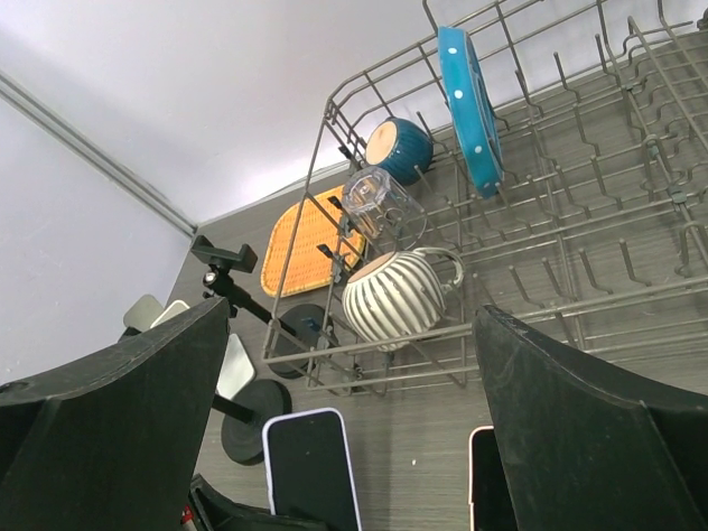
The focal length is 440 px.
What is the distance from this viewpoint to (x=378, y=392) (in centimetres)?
50.5

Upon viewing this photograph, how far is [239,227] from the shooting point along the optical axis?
908 mm

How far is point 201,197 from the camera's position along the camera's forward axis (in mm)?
992

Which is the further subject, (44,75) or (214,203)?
(214,203)

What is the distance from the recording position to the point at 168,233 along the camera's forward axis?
1026mm

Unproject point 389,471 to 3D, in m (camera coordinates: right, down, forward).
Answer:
(0.036, 0.212, 0.451)

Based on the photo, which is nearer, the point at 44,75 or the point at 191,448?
the point at 191,448

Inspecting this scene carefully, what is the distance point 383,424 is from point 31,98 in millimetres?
859

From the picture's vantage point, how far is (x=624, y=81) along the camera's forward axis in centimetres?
55.7

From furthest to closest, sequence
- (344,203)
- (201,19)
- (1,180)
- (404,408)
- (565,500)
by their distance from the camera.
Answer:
(1,180), (201,19), (344,203), (404,408), (565,500)

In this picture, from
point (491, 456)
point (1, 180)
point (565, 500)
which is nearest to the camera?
point (565, 500)

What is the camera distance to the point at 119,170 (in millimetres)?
928

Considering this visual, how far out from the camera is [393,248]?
569 mm

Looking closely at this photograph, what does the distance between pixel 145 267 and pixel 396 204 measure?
0.675 meters

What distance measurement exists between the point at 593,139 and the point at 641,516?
1.855ft

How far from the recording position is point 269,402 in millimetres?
573

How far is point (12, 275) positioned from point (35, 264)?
0.127 feet

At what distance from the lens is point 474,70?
17.62 inches

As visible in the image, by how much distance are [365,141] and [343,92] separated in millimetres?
94

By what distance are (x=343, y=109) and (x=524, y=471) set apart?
68.1 cm

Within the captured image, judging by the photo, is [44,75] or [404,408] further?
[44,75]

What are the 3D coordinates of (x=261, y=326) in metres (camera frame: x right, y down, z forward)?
(-0.145, 0.096, 0.691)

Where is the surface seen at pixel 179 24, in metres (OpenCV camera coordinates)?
(-0.266, -0.368, 0.663)
